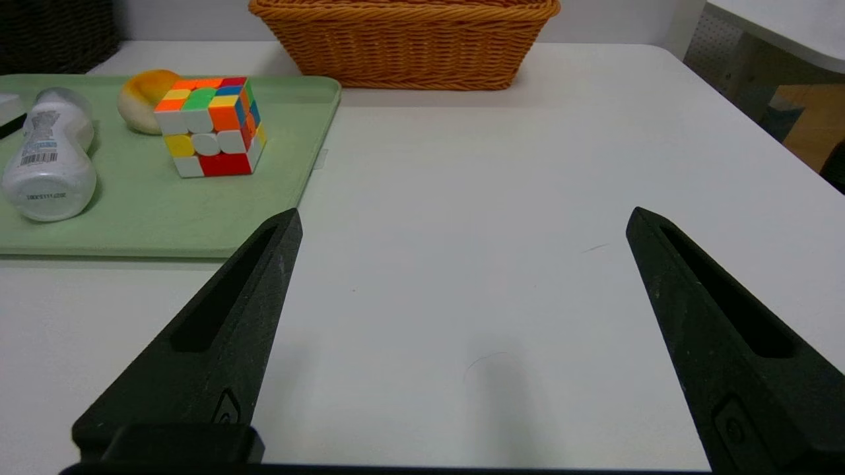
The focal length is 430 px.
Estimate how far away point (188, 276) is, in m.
0.256
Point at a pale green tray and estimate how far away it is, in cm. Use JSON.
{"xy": [156, 215], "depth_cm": 29.6}
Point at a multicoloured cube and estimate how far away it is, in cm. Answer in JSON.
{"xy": [206, 111], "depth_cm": 29.5}
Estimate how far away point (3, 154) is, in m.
0.355
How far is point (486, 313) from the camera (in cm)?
23.6
